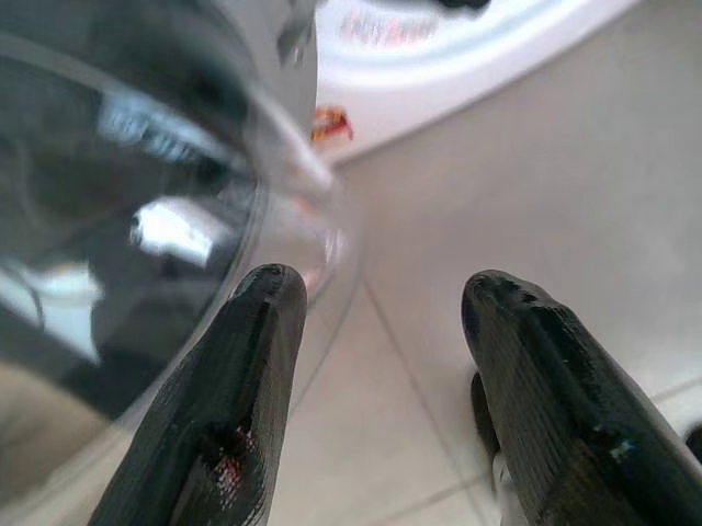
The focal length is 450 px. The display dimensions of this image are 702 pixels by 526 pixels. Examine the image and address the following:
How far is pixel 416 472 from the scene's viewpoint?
61.6 centimetres

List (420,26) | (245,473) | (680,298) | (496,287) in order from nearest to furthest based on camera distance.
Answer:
1. (245,473)
2. (496,287)
3. (420,26)
4. (680,298)

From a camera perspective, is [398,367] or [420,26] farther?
[398,367]

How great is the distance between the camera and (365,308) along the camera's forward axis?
65.1 cm

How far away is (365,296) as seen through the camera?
654 millimetres

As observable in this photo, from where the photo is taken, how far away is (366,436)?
0.628 metres

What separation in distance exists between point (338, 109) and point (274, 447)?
41.1 cm

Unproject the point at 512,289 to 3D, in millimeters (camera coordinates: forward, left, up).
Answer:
(86, -30, -6)

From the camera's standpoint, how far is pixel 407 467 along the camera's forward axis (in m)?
0.618

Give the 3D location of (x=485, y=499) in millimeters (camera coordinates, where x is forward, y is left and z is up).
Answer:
(603, -176, -332)

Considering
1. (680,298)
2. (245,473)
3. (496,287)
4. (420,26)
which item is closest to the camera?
(245,473)

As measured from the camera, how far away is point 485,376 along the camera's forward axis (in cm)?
9.3

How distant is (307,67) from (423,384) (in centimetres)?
47.2

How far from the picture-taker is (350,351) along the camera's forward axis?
646 mm

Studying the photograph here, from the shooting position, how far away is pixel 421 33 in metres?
0.400

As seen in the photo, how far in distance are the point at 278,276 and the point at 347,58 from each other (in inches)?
13.30

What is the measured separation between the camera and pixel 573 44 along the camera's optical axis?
62.8 centimetres

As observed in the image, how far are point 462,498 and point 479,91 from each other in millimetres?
553

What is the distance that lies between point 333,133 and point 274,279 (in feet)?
1.403

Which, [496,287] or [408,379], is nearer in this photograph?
[496,287]

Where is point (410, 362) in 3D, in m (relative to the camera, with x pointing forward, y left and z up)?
(0.637, -0.077, -0.150)

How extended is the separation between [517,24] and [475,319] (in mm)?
465

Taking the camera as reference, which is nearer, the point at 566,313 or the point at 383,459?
the point at 566,313
